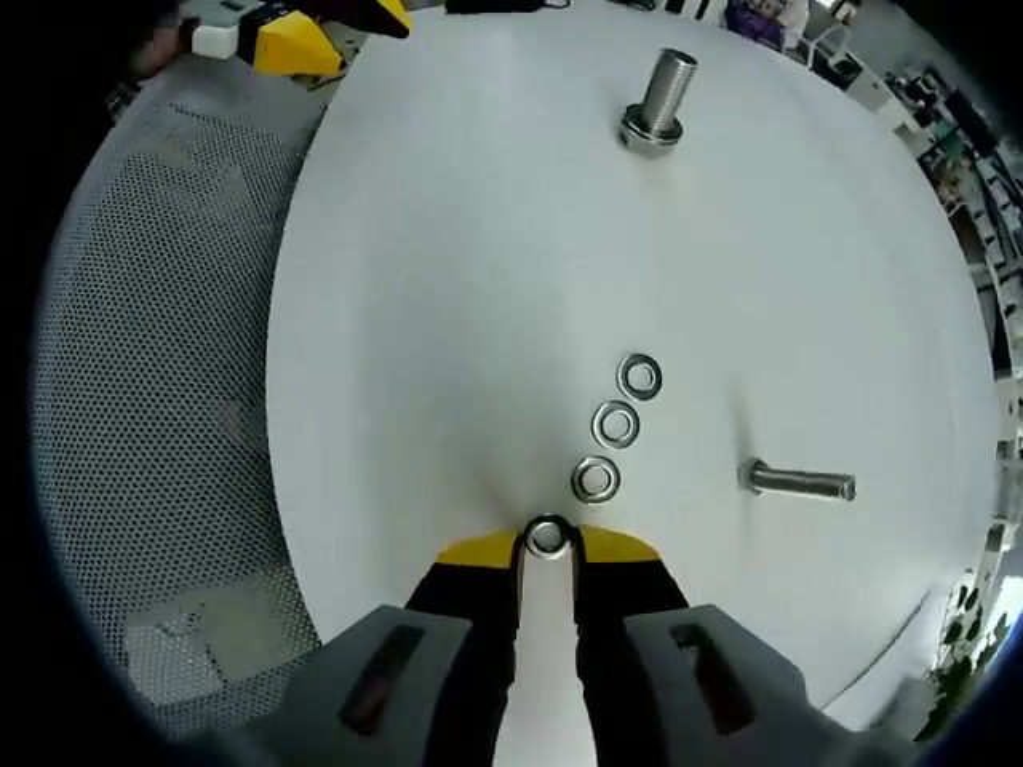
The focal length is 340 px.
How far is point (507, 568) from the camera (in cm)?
7.7
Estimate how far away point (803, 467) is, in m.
0.130
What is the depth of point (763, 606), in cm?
11.8
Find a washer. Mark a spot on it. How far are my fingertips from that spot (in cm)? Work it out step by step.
Where the fingertips would meet: at (559, 520), depth ≈ 12.8 cm
Washer: at (636, 360), depth ≈ 13.5 cm
Forward = object depth - fingertip depth = 13.5 - 12.8 = 0.7 cm
Right of the fingertips ≈ 3.2 cm
Down from the fingertips ≈ -6.5 cm
Straight-line distance = √(forward² + right² + down²) = √(0.7² + 3.2² + (-6.5)²) = 7.3 cm
